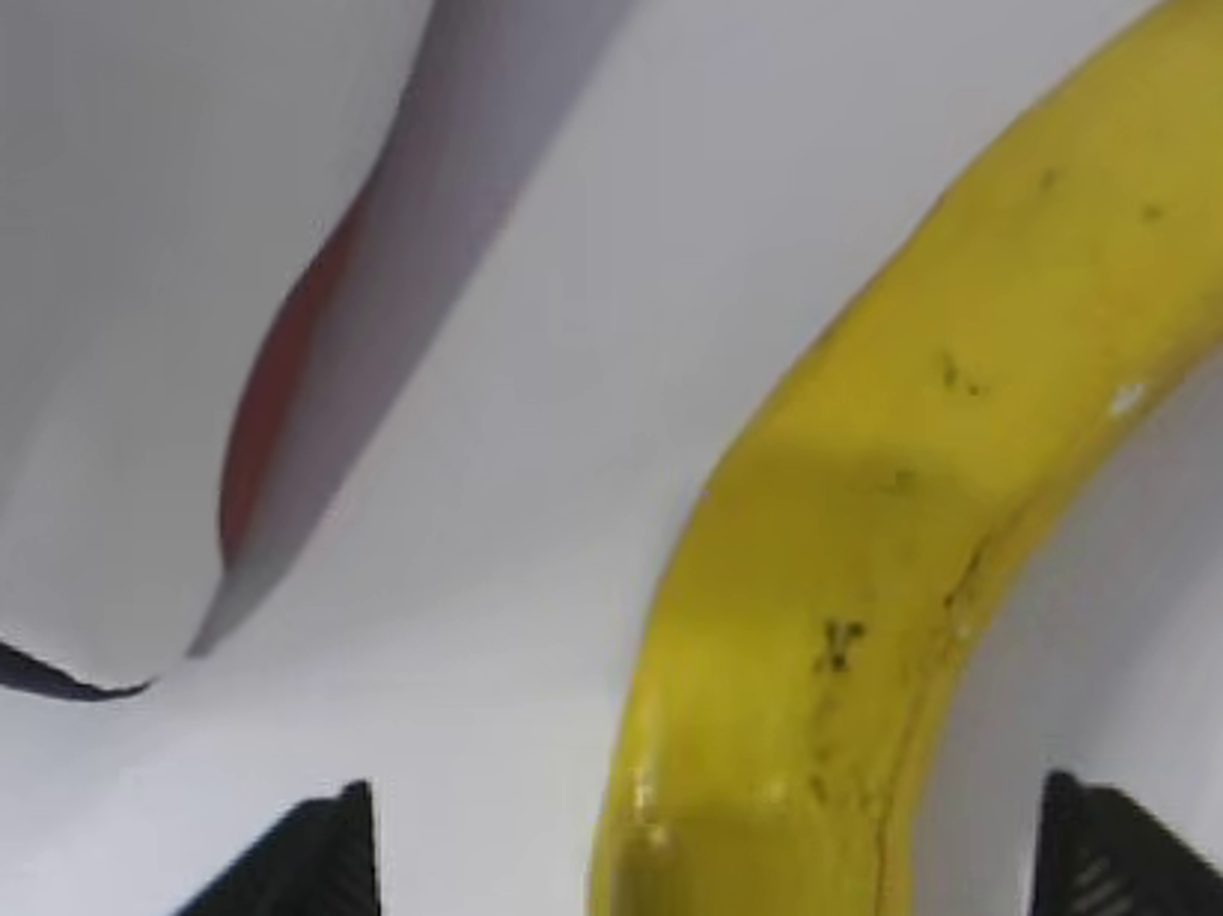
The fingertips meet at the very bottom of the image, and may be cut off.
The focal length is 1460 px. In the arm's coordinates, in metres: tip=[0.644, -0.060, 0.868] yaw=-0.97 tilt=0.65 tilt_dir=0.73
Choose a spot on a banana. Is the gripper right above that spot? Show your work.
Banana: at (944, 515)
Spot straight below the gripper: (712, 885)
Offset right in the image: about 0.023 m
Offset up in the image: about 0.036 m
Image right, in the arm's axes = (cos(yaw), sin(yaw)) = (cos(-0.97), sin(-0.97)) = (0.565, -0.825)
Image up, in the arm's axes = (-sin(yaw), cos(yaw)) = (0.825, 0.565)
Move = offset right * image right + offset up * image up = 0.023 * (0.565, -0.825) + 0.036 * (0.825, 0.565) = (0.043, 0.001) m
Goal = tip + move = (0.644, -0.060) + (0.043, 0.001) = (0.687, -0.059) m
Distance to move = sqrt(0.043^2 + 0.001^2) = 0.043 m
Lined up (within 0.02 m)? 0.043 >= 0.02, so no
